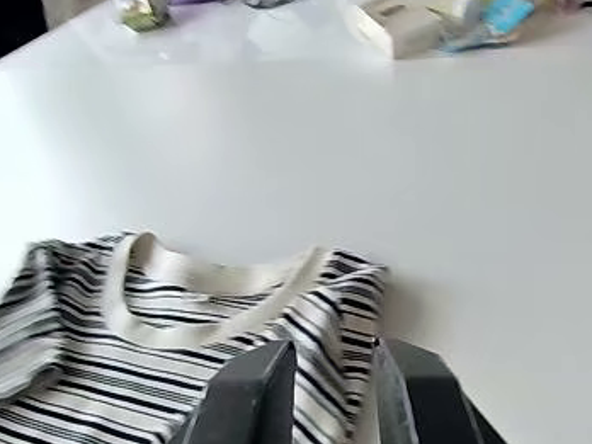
**Question:** I need to know: is the collar located at <210, 293> over 10 cm from the camera?
**Answer:** Yes.

**Question:** Does the point at <119, 184> or the point at <26, 344> sit farther from the camera?
**Answer:** The point at <119, 184>.

**Question:** Depth estimate for the point at <148, 376>, please.
**Answer:** 28.4 cm.

**Question:** Estimate how far the point at <2, 361> lies from the collar located at <210, 293> in the physical scene.
**Answer:** 12.9 cm.

